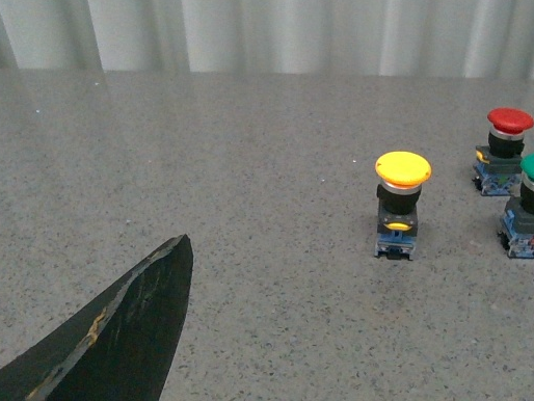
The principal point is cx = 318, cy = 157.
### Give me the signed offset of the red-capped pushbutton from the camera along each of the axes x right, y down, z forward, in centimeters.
(16.5, -3.1, 35.4)

